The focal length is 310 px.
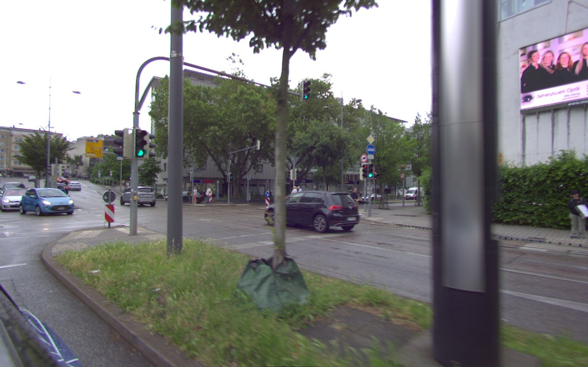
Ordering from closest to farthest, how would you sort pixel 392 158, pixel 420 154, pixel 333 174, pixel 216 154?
pixel 392 158 < pixel 420 154 < pixel 216 154 < pixel 333 174

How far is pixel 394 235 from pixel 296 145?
65.1 feet

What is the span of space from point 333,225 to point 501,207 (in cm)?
873

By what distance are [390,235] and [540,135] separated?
2393 cm

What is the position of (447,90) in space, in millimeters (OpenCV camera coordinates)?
(1086, -612, 2093)

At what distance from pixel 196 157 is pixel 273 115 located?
4204cm

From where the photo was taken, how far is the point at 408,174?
7579cm

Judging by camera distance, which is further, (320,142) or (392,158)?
(320,142)

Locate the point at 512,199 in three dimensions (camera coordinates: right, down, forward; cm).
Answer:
(979, 72, 1339)

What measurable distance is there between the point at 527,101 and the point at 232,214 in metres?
26.2

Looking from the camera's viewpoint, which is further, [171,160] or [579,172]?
[579,172]

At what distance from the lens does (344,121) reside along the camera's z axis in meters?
43.0

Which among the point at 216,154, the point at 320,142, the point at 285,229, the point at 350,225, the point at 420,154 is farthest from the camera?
the point at 216,154

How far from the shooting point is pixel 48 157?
1092 inches

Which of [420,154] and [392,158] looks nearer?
[392,158]

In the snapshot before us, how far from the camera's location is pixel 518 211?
13.2m

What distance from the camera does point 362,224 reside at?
34.0 feet

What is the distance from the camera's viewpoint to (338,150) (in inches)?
1111

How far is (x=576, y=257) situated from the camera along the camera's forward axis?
1020cm

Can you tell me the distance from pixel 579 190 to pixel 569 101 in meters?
19.2

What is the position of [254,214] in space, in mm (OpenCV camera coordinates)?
(-2140, 1916, 18672)

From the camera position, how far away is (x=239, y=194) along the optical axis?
41.1 meters

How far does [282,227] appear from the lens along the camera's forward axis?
1184 centimetres
